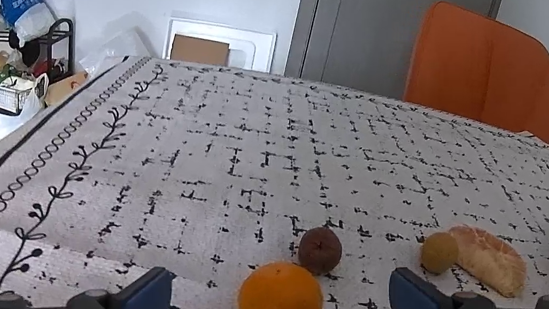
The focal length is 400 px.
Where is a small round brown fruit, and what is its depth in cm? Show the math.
Pixel: (319, 251)
Endpoints: (302, 237), (338, 263)
Apparent size = sqrt((338 - 302)^2 + (263 - 237)^2) = 44 px
Physical size: about 2.5 cm
Distance = focal length * physical size / apparent size = 400 * 2.5 / 44 = 22.7 cm
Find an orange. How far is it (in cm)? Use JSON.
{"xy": [280, 300], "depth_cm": 16.9}
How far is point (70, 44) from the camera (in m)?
1.594
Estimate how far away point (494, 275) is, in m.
0.237
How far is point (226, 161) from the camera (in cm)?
29.9
